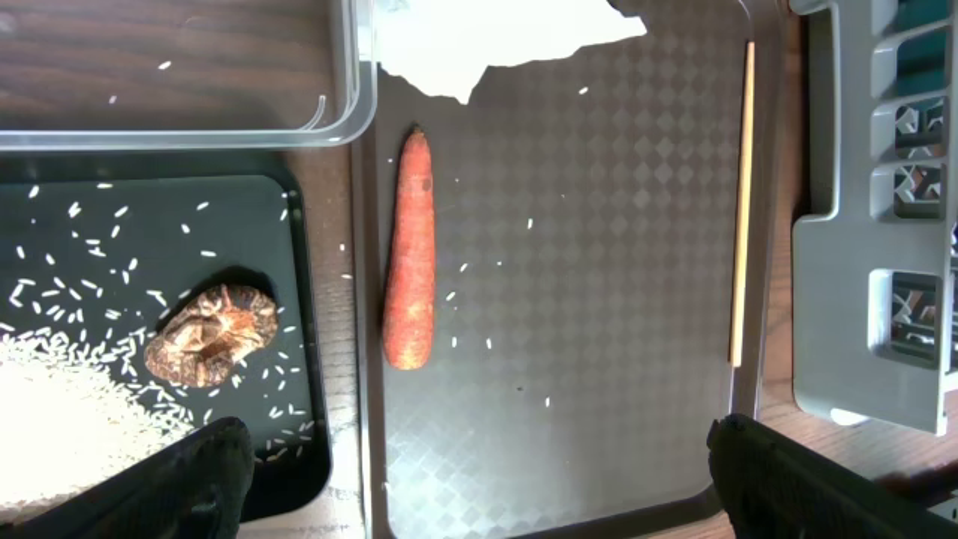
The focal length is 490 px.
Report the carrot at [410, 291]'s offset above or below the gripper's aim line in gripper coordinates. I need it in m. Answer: Down: 0.060m.
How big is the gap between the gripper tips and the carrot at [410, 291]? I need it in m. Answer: ~0.186m.
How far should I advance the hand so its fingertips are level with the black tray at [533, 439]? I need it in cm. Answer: ~17.9cm.
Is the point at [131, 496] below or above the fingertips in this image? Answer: Below.
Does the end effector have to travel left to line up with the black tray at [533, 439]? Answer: No.
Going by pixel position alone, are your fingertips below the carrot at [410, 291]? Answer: Yes.
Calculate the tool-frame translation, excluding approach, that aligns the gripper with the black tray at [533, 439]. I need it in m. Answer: Right: 0.033m, then down: 0.180m.
